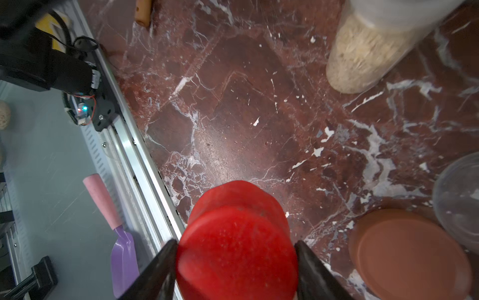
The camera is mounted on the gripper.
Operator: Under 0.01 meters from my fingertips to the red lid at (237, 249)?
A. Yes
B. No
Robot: B
